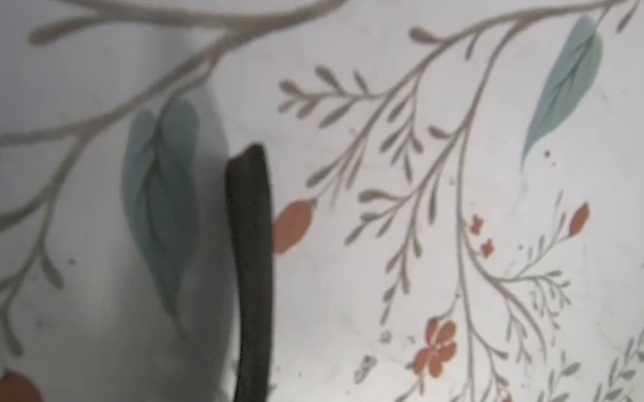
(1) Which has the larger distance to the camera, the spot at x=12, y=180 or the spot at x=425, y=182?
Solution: the spot at x=425, y=182
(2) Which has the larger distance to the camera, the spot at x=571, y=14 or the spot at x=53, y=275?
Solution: the spot at x=571, y=14
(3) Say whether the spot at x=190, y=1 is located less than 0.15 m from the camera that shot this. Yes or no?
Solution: yes
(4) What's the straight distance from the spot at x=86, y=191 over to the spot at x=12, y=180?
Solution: about 0.010 m
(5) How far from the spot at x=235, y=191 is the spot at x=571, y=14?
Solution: about 0.087 m
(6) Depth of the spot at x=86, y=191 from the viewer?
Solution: about 0.069 m
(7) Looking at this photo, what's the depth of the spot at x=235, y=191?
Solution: about 0.081 m
